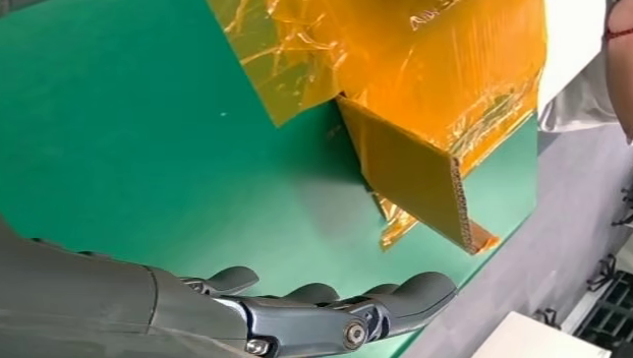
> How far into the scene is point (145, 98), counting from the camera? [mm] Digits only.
262
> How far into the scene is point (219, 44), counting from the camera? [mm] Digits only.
285
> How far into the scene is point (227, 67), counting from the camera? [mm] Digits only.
295
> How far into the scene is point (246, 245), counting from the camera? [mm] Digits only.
358
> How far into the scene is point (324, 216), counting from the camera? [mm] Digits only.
416
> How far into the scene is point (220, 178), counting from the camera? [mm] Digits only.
318
